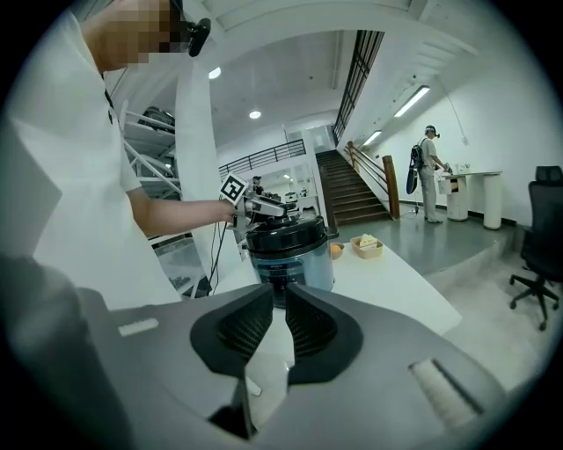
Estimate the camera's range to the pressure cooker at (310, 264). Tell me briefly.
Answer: 0.30 m, roughly.
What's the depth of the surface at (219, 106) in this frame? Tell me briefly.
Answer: About 4.03 m.
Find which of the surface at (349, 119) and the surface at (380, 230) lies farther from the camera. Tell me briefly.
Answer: The surface at (349, 119).
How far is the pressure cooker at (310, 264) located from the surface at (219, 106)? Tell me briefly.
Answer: Somewhere around 6.46 m.
